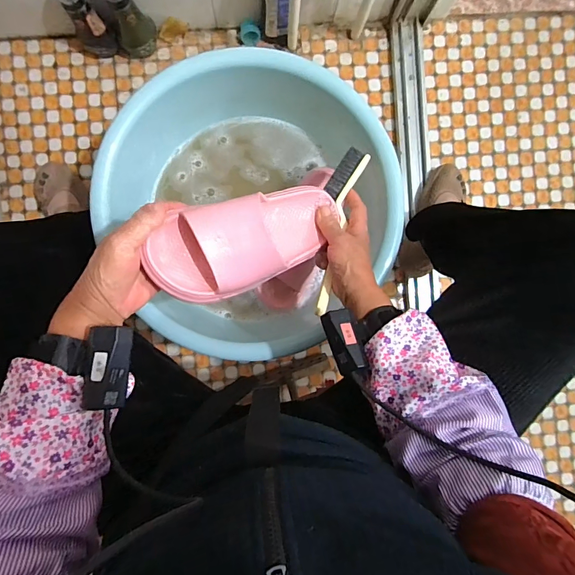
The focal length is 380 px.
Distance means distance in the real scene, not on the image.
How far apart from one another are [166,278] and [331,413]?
0.25m

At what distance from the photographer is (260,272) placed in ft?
1.36

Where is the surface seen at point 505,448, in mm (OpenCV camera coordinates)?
(182, 135, 321)

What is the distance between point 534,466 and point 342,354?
0.19 meters

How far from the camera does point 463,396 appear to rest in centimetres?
35.9

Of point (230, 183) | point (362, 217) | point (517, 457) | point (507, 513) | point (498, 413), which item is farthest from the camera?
point (230, 183)

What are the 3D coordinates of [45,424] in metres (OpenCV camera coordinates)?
(-0.188, 0.107, 0.300)

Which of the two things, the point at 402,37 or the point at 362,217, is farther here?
the point at 402,37

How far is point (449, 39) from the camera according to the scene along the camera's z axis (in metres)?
0.84

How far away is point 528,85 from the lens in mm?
854

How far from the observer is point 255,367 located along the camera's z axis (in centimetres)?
83.3

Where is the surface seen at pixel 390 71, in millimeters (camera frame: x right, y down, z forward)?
(225, -471, 839)

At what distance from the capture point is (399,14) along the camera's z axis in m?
0.80

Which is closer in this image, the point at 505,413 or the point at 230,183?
the point at 505,413

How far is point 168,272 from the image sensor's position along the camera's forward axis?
395mm

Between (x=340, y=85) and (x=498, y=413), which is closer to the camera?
(x=498, y=413)

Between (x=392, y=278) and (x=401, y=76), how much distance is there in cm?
43.2

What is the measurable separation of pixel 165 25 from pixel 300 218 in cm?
61.7

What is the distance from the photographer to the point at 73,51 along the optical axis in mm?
830

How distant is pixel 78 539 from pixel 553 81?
1126 millimetres

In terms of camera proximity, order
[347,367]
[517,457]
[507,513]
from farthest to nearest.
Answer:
1. [347,367]
2. [517,457]
3. [507,513]

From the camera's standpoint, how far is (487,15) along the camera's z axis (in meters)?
0.84

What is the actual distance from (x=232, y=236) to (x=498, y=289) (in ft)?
0.92
